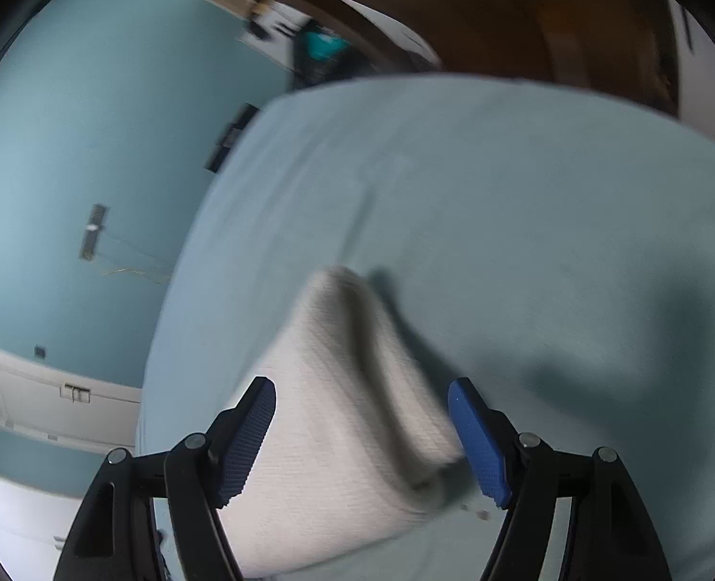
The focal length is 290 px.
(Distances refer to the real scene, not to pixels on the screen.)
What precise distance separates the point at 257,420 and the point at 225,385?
0.278 meters

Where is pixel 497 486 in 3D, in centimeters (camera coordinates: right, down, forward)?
(3.9, 5.4, 6.1)

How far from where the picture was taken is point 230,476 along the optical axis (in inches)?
2.69

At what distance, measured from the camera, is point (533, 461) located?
0.060m

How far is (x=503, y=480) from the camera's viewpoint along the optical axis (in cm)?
6.0

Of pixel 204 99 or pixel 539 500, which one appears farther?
pixel 204 99

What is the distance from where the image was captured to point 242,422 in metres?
0.084

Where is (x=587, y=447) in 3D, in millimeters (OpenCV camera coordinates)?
(117, 78, 97)

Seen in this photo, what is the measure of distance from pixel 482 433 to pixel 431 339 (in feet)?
0.334

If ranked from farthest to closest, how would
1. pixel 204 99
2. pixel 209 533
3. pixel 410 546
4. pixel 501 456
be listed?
pixel 204 99, pixel 410 546, pixel 501 456, pixel 209 533

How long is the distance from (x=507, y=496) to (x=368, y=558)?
17.4 centimetres

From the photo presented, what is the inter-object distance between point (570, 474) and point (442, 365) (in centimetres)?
11.4

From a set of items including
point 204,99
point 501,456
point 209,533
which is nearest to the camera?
point 209,533

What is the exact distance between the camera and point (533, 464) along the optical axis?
59 mm

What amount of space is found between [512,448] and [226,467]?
8.4 centimetres

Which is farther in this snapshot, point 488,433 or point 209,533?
point 488,433

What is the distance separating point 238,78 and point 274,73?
0.718 feet

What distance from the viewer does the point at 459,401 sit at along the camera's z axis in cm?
10.0

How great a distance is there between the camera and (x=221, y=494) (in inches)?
2.38

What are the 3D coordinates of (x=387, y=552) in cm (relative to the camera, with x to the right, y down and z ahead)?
(2.0, 18.1, 14.2)

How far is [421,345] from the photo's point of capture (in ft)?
0.599

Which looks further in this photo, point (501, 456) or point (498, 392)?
point (498, 392)

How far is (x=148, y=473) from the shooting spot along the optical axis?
2.29 inches
